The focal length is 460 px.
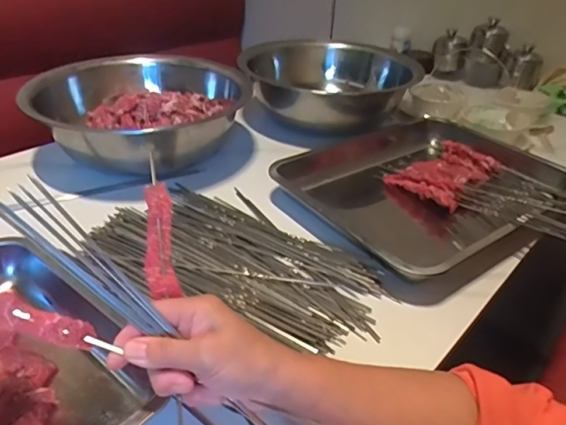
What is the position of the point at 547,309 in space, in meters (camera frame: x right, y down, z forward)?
(0.770, 0.283, 1.344)

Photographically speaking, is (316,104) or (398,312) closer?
(398,312)

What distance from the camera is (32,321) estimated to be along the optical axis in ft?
1.031

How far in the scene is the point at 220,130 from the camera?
28.36 inches

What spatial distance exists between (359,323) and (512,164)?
1.477ft

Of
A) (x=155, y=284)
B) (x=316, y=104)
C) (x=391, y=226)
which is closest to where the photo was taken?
(x=155, y=284)

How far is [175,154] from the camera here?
0.688m

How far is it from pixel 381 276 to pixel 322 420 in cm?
23.7

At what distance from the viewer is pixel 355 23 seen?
1483mm

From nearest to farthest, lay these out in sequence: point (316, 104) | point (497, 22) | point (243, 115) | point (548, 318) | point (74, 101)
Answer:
point (74, 101) < point (316, 104) < point (243, 115) < point (497, 22) < point (548, 318)

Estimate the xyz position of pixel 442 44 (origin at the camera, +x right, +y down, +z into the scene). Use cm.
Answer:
(41.7, -44.0, 121.3)

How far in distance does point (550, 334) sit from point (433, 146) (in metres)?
0.920

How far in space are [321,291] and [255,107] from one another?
509 millimetres

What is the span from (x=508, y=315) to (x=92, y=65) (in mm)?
1337

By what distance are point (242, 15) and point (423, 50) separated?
2.630 ft

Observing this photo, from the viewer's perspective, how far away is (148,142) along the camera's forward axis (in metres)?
0.659

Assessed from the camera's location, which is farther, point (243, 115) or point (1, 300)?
point (243, 115)

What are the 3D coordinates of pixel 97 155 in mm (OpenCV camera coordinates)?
(-265, -81, 661)

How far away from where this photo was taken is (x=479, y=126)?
0.852 meters

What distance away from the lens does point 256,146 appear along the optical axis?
32.51 inches

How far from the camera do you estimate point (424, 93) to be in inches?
37.77

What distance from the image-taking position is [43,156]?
2.441ft

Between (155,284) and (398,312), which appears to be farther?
(398,312)
